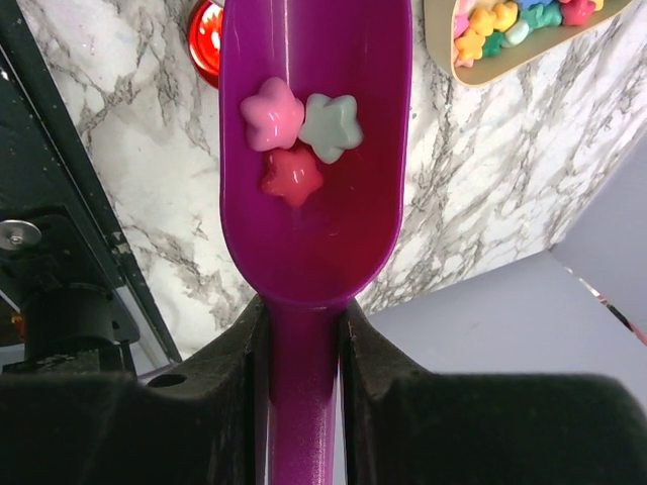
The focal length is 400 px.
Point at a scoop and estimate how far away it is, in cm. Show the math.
Pixel: (308, 257)
Edges: (226, 242), (394, 242)
Size in pixels = 394 - 226 = 168 px
Actual size ~ 5.4 cm
Depth = focal length * actual size / size in pixels = 400 * 5.4 / 168 = 12.9 cm
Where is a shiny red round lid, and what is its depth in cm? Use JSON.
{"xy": [205, 25], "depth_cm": 23.8}
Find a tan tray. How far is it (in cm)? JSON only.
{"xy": [488, 70], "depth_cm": 32.2}
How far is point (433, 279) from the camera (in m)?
0.665
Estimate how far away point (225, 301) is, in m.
0.465
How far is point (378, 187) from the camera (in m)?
0.130
